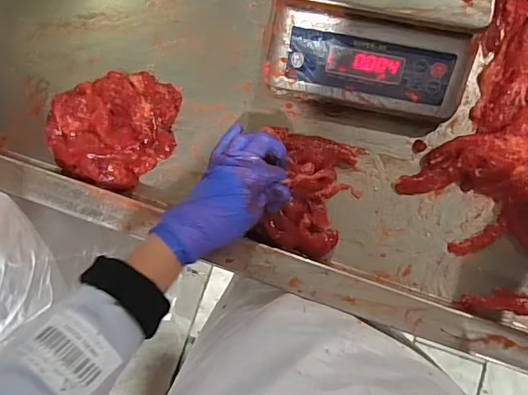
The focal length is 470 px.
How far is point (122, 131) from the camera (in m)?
0.54
